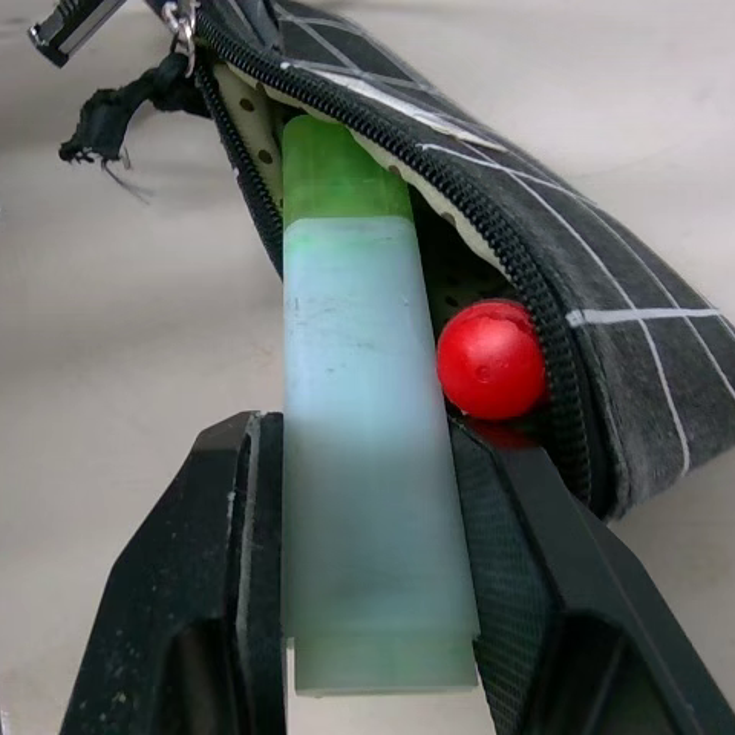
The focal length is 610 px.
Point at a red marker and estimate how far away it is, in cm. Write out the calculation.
Location: (489, 352)
Endpoints: (438, 378), (538, 347)
Span in pixels = √((538 − 438)² + (378 − 347)²) = 105 px
Real span ≈ 1.7 cm
Distance from the camera = focal length × real span / span in pixels = 610 × 1.7 / 105 = 9.9 cm
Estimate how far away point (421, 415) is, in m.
0.091
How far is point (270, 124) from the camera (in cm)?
15.1
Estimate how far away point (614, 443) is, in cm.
8.9
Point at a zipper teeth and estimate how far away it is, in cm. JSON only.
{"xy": [567, 420], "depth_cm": 9.2}
